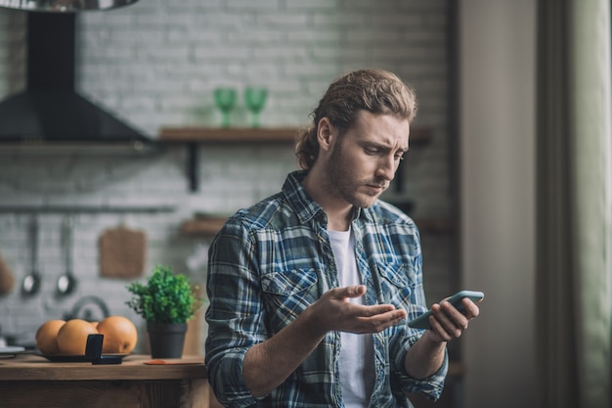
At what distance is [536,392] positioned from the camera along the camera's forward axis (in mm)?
3684

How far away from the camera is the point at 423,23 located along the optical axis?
182 inches

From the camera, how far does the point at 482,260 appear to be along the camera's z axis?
13.9 ft

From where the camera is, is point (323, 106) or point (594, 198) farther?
point (594, 198)

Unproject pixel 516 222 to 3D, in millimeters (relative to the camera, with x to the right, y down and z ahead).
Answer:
(1061, 94, 4215)

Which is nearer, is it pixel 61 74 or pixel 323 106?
pixel 323 106

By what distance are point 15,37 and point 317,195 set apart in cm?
322

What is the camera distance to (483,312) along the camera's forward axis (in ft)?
13.8

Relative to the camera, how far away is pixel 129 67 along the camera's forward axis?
4617 mm

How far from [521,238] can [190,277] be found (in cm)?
176

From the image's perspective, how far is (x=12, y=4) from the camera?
95.8 inches

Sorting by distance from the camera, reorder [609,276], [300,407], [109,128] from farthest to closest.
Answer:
[109,128], [609,276], [300,407]

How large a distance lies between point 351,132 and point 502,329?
2595 millimetres

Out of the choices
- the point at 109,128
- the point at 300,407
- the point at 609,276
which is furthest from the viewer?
the point at 109,128

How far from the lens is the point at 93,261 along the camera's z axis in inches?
180

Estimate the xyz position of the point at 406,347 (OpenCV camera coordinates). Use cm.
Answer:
(24, 34, 197)

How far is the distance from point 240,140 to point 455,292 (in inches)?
55.5

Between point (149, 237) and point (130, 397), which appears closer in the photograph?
point (130, 397)

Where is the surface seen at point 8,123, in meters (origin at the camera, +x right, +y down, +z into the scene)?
(-1.47, -0.40, 4.14)

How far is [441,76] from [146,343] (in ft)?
7.03

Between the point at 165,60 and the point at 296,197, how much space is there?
285cm

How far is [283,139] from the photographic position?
443 centimetres

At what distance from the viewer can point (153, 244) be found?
458 cm
